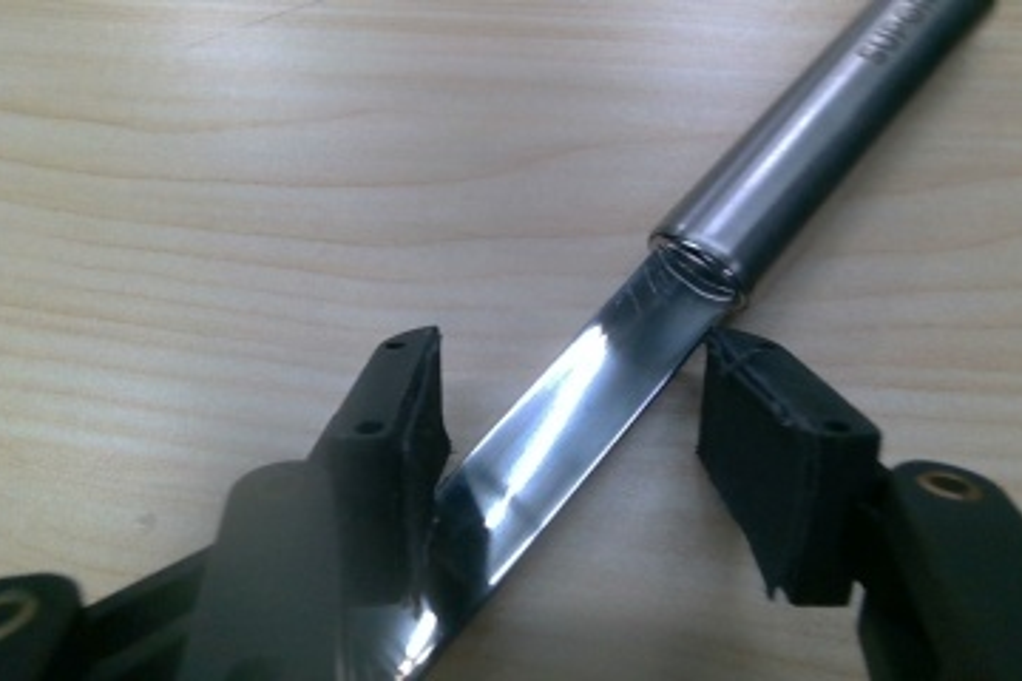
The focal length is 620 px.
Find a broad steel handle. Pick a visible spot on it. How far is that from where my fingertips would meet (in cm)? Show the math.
Where the fingertips would meet: pixel (567, 387), depth ≈ 11.2 cm
Broad steel handle: pixel (739, 217), depth ≈ 10.4 cm
Ahead = object depth - fingertip depth = 10.4 - 11.2 = -0.8 cm
Right of the fingertips ≈ 2.9 cm
Down from the fingertips ≈ -2.9 cm
Distance = sqrt(ahead^2 + right^2 + down^2) = sqrt((-0.8)^2 + 2.9^2 + (-2.9)^2) = 4.2 cm
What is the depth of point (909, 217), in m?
0.121
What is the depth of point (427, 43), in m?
0.146
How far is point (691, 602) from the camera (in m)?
0.097
